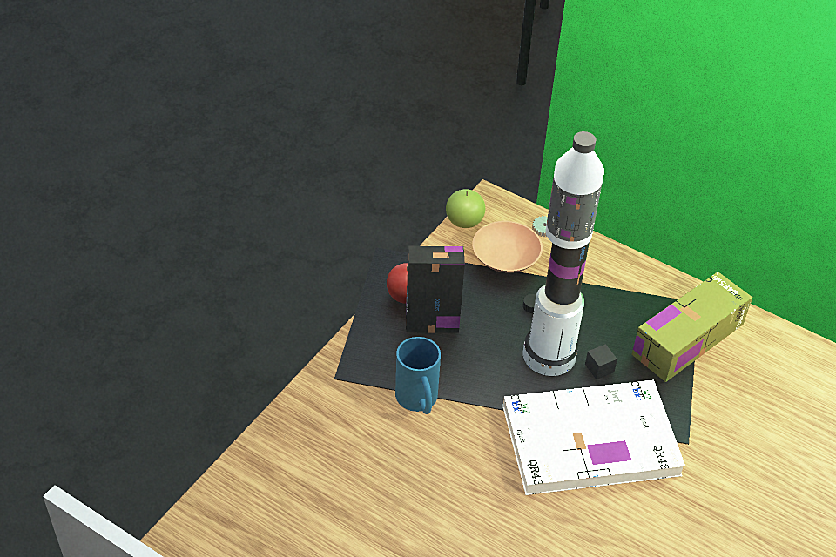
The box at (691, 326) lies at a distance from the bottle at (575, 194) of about 0.4 meters.
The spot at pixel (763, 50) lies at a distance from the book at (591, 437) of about 0.7 meters.
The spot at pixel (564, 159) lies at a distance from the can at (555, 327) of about 0.3 meters.
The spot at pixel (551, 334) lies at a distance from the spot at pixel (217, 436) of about 1.0 meters.
